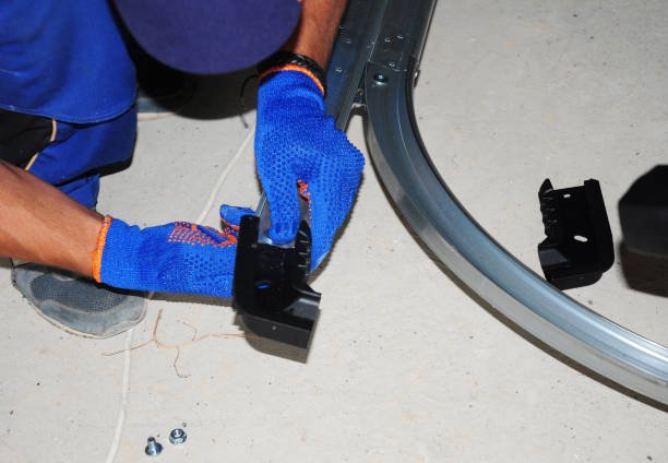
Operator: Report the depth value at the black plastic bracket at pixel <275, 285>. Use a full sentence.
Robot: The camera is separated from the black plastic bracket at pixel <275, 285> by 988 mm.
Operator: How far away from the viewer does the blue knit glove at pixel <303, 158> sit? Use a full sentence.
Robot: From the lens, the blue knit glove at pixel <303, 158> is about 1029 mm away.
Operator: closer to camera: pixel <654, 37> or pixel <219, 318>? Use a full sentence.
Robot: Of pixel <654, 37> and pixel <219, 318>, the one in front from the camera's view is pixel <219, 318>.
